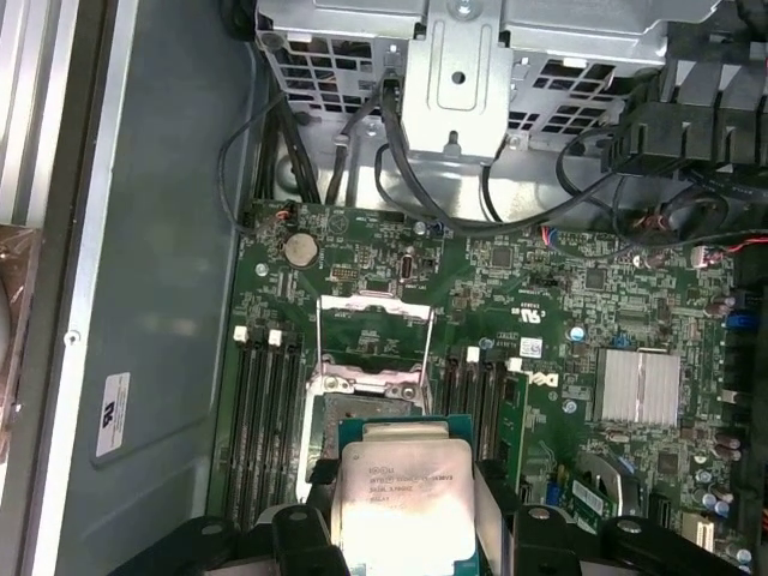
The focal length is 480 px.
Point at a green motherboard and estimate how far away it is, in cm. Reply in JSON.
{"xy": [540, 335], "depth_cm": 28.9}
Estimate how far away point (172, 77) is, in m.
0.199
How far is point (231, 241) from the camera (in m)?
0.290
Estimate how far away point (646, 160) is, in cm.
22.6
